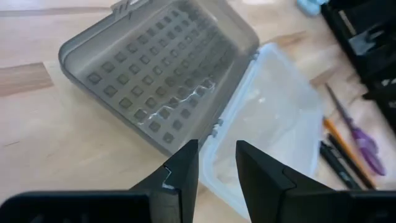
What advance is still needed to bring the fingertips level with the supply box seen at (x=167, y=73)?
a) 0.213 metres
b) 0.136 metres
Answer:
b
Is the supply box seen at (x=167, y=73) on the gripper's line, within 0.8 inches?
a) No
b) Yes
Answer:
a
